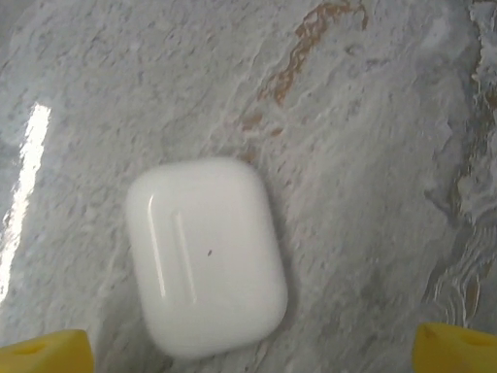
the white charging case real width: 0.043 m
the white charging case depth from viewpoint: 0.110 m
